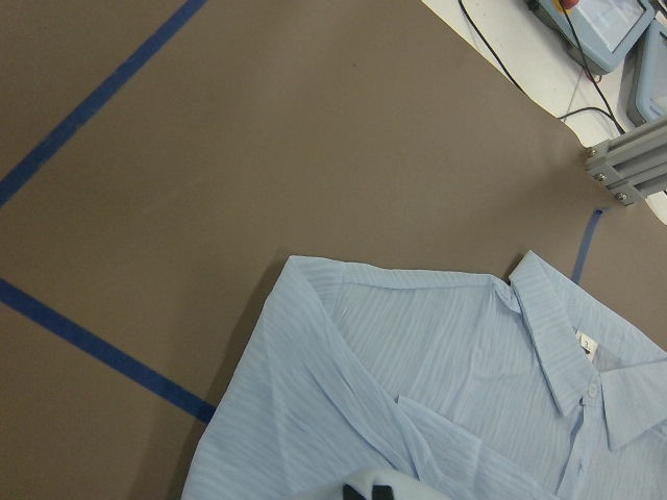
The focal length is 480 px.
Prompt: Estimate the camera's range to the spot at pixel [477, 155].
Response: 435 mm

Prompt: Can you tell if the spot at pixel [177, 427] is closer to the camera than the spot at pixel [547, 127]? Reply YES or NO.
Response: YES

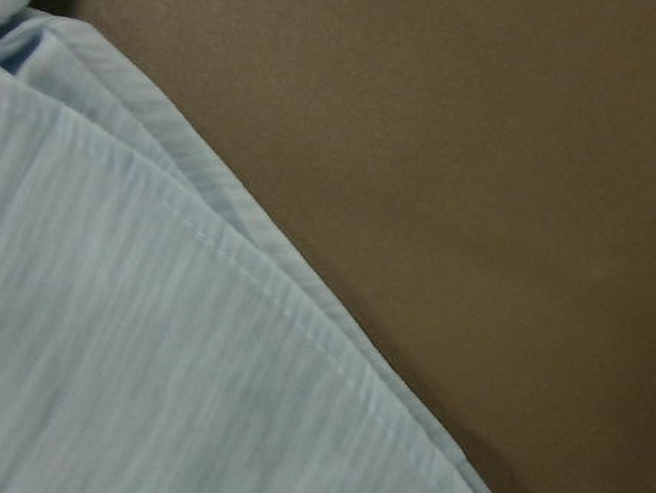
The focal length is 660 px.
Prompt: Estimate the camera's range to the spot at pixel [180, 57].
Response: 176 mm

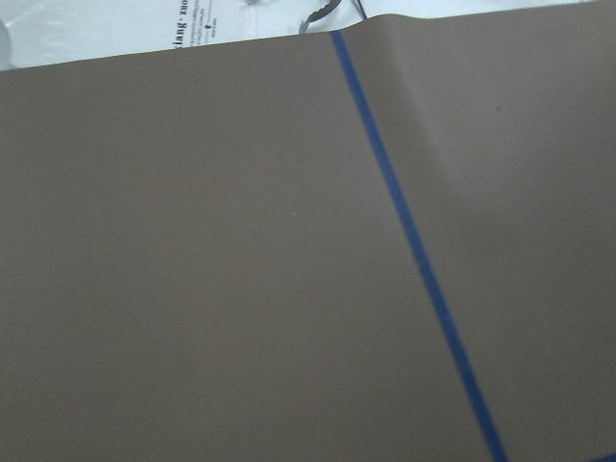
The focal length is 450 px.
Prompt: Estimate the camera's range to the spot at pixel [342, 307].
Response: 314 mm

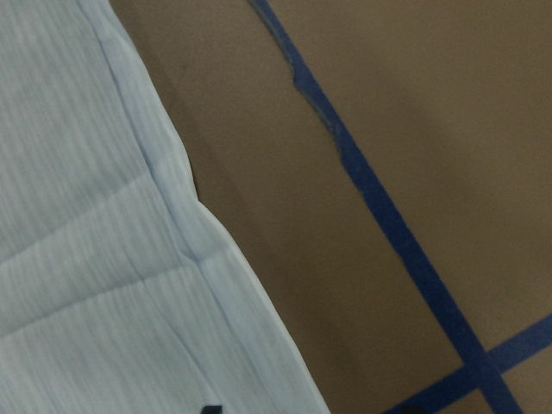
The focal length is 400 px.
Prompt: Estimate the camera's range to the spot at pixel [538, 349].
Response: 158 mm

